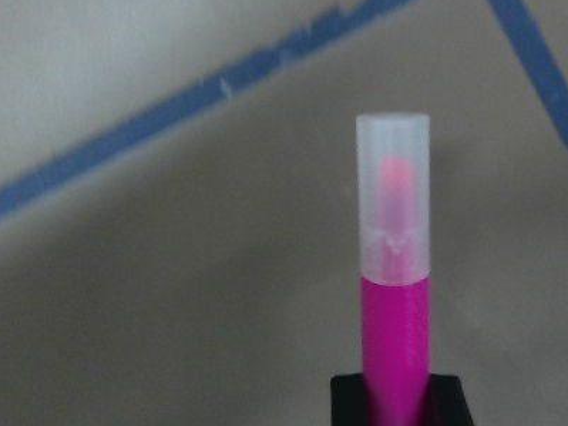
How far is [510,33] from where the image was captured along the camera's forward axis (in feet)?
0.664

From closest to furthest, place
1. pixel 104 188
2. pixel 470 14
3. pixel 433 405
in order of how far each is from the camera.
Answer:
pixel 433 405 < pixel 470 14 < pixel 104 188

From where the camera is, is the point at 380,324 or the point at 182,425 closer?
the point at 380,324

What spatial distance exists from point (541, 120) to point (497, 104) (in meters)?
0.015

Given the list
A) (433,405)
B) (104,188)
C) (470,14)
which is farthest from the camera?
(104,188)

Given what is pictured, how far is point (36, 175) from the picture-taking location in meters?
0.226

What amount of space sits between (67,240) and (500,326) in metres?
0.149

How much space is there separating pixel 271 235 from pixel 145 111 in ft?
0.189

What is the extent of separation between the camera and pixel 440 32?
0.670 ft

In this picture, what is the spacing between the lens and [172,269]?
22.8cm

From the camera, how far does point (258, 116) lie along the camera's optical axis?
8.47 inches

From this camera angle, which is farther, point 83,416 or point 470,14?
point 83,416

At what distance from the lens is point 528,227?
214mm

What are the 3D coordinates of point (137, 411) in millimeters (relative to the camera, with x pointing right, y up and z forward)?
(-51, -69, 239)

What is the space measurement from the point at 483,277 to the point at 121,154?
12.7cm

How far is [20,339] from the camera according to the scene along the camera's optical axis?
238 millimetres

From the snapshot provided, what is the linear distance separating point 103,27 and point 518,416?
19.1 cm

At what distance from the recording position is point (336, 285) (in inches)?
8.81

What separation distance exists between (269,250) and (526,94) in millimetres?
98

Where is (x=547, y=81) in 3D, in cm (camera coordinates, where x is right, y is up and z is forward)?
(8.4, 4.2, 20.4)

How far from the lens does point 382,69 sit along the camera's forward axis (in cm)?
20.8

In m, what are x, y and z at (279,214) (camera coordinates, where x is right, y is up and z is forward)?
(-0.001, 0.000, 0.221)

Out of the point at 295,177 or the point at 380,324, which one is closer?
the point at 380,324
